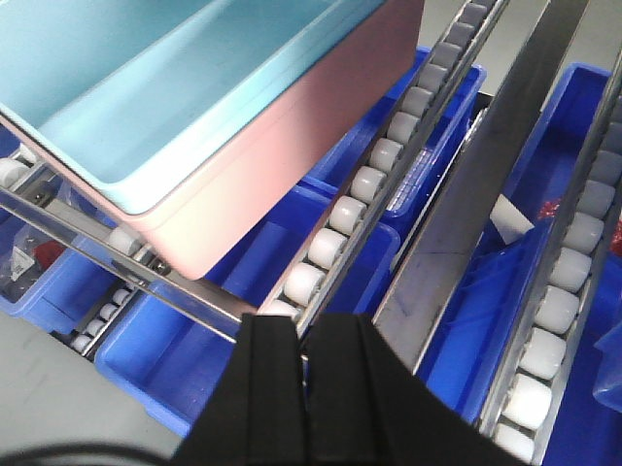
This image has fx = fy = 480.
d(the spot at [133, 92], the rollers at [374, 179]): 10 inches.
depth at the spot at [581, 160]: 16 inches.
the spot at [314, 341] to the spot at [581, 160] dist: 15 inches.
greater camera distance (the spot at [469, 448], the rollers at [374, 179]): The rollers at [374, 179].
the spot at [460, 340] observed depth: 26 inches.
the spot at [133, 92] range from camera: 18 inches.
distance camera to the spot at [564, 124]: 40 inches.
